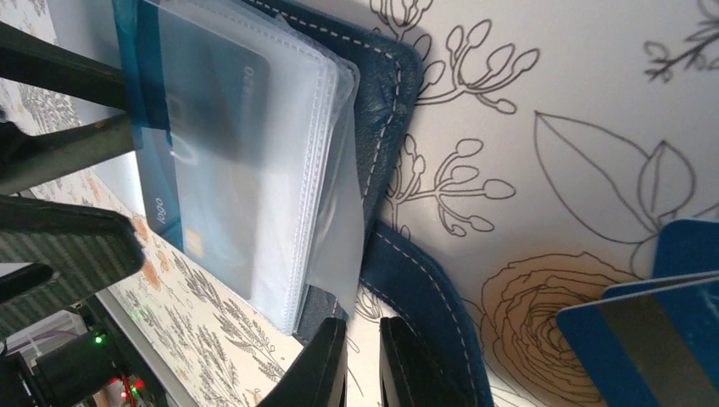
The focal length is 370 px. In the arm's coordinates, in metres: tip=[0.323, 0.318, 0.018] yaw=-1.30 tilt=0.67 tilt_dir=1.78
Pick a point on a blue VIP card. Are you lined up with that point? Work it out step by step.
Blue VIP card: pixel (640, 337)
Spot straight below the gripper: (388, 318)
Gap right in the picture ≈ 0.053 m
Gap up in the picture ≈ 0.024 m, after correcting for the viewing angle (in raw pixels, the point is below the landing spot)
Picture right, in the arm's axes = (cos(yaw), sin(yaw)) = (cos(-1.30), sin(-1.30)) = (0.267, -0.964)
Picture up, in the arm's axes = (-sin(yaw), cos(yaw)) = (0.964, 0.267)
Move = gap right × picture right + gap up × picture up = 0.053 × (0.267, -0.964) + 0.024 × (0.964, 0.267) = (0.037, -0.045) m
Target = tip + move = (0.323, 0.318) + (0.037, -0.045) = (0.360, 0.273) m
Length of the move = √(0.037² + (-0.045)²) = 0.058 m
Lined up (within 0.02 m)? 0.058 ≥ 0.02, so no
